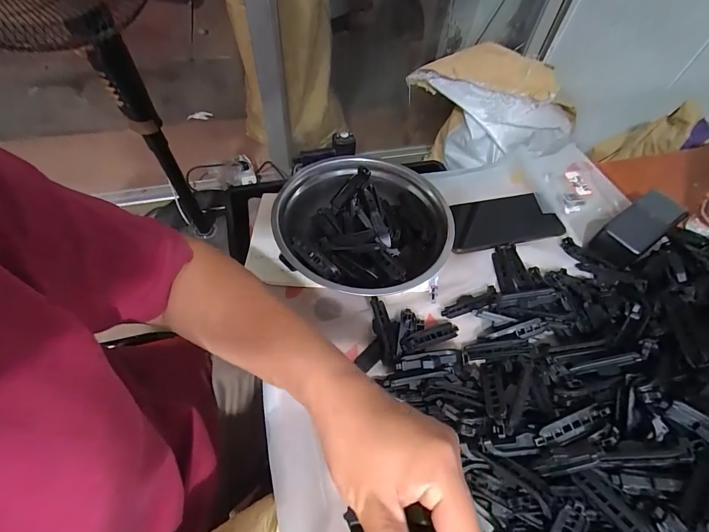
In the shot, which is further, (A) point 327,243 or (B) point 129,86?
(B) point 129,86

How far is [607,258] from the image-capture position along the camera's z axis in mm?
440

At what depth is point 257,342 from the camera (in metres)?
0.248

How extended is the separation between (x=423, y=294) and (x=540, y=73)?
34.70 inches

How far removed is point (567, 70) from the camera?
103.6 cm

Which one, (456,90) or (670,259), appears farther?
(456,90)

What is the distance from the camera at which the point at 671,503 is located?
26.7cm

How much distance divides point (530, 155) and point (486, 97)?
212 millimetres

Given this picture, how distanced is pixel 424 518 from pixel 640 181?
0.657m

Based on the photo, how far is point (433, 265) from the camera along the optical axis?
0.375m

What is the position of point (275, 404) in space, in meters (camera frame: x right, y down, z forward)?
(-0.077, 0.135, 0.342)

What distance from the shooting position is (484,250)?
456 millimetres

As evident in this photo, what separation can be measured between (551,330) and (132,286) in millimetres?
416

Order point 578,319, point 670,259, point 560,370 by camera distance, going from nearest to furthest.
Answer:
point 560,370, point 578,319, point 670,259

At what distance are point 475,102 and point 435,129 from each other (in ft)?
0.659

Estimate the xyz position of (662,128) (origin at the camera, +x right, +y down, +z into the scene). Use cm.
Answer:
(60.7, -27.1, 69.2)

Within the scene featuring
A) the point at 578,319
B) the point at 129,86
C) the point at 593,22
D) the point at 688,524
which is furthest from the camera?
the point at 593,22

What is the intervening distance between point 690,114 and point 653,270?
43.0 centimetres

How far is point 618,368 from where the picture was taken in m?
0.343

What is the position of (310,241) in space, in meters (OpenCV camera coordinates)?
(-0.052, -0.029, 0.420)

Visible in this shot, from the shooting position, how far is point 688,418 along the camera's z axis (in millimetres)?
291

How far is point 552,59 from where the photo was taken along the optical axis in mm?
1056

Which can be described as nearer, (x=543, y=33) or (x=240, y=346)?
(x=240, y=346)
